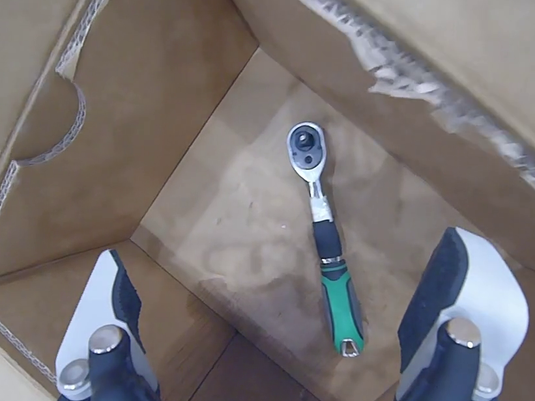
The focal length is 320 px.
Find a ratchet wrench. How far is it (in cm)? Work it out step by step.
Pixel: (326, 245)
Edges: (302, 123), (350, 357)
Span in the image = √((350 - 302)² + (357 - 123)²) = 239 px
Real span ≈ 19.7 cm
Distance = focal length × real span / span in the image = 320 × 19.7 / 239 = 26.4 cm
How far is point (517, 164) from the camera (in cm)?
10.6
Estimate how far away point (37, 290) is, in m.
0.19
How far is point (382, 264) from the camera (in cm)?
27.1
